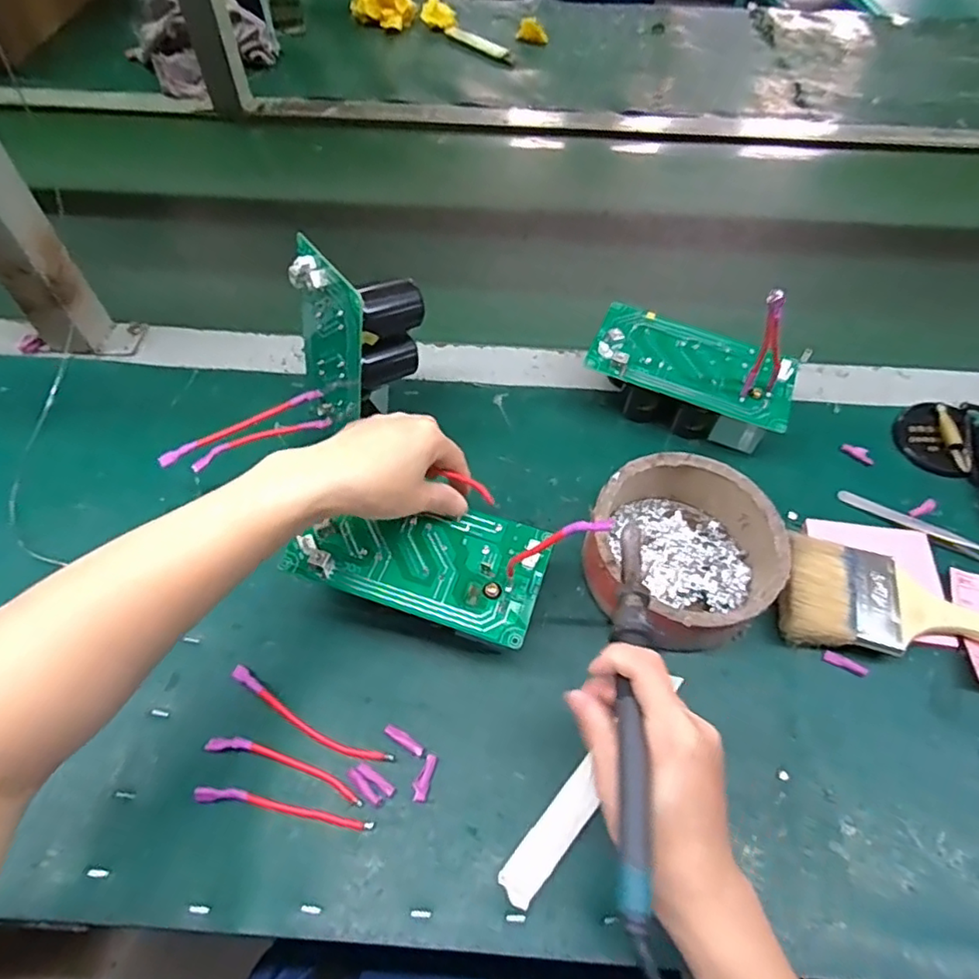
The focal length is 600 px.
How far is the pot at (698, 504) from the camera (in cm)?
40.8
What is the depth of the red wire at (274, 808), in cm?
33.4
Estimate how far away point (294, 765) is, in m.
0.341
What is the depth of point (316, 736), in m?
0.359
